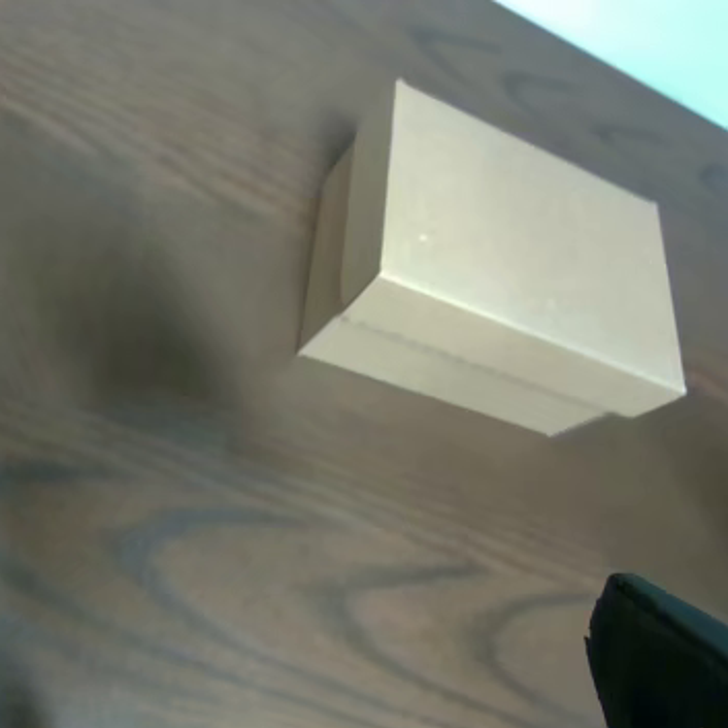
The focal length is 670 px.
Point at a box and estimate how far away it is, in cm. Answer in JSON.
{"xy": [487, 281], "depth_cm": 33.2}
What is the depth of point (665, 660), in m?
0.077
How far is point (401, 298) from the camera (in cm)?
32.2
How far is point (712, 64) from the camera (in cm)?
65.3
